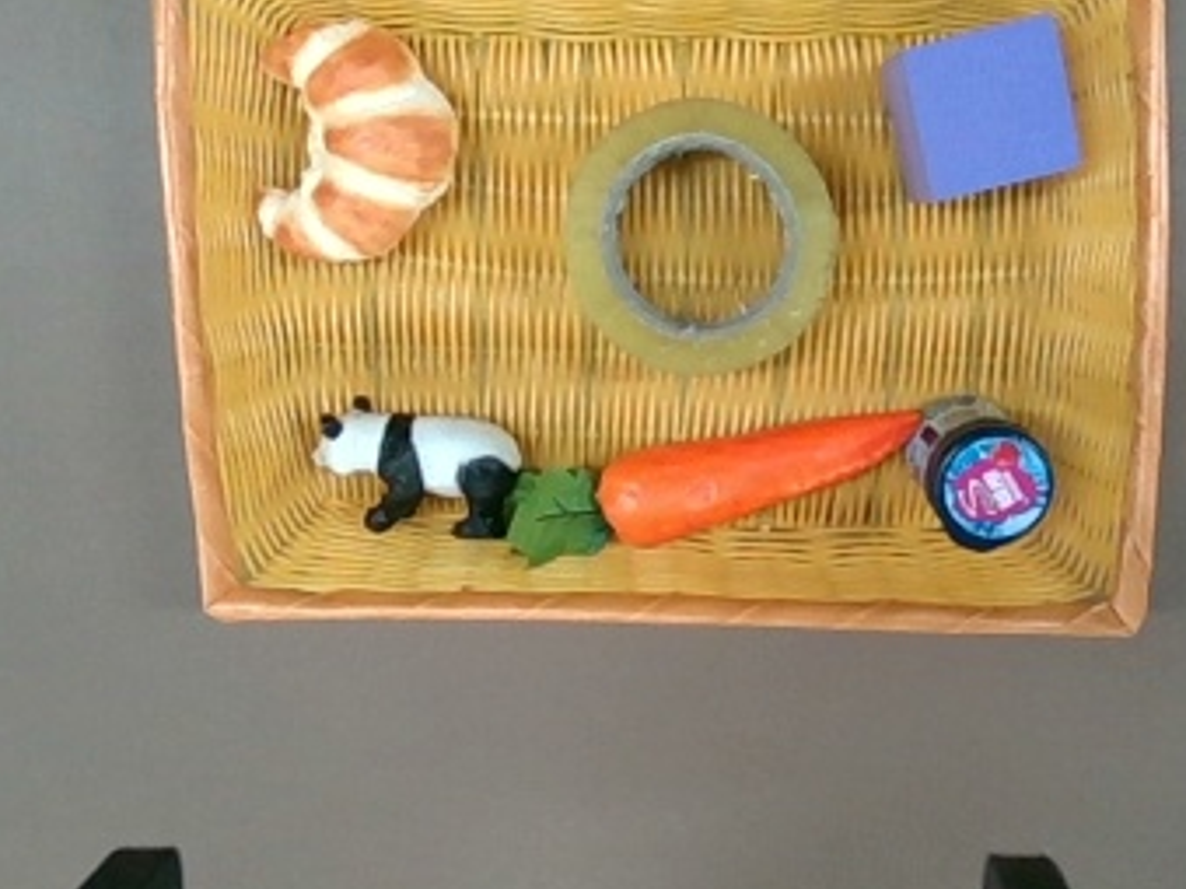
If you moved each item into the custom-cut foam slot meant for the other, which would refuse to go in, the yellow woven tray at (1019, 295) or the tape? Return JSON.
Answer:
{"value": "the yellow woven tray"}
From the camera's view, which of left or right makes the statement 'the purple block at (981, 96) lies to the ___ of the croissant' true? Return JSON.
Answer:
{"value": "right"}
Does nudging the panda toy on its right side, as the camera sees it, move it closer or farther, relative to the purple block at (981, 96)? Return JSON.
Answer:
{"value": "farther"}
To stack the carrot on top of the croissant, which way across the picture must the carrot be moved, right or left? Return JSON.
Answer:
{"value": "left"}
In image terms, which way, right or left, should the gripper shift to go from the tape over to the panda toy? Return JSON.
Answer:
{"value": "left"}
Which would take fewer copies to span the length of a table: the yellow woven tray at (1019, 295) or the tape? Return JSON.
Answer:
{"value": "the yellow woven tray"}
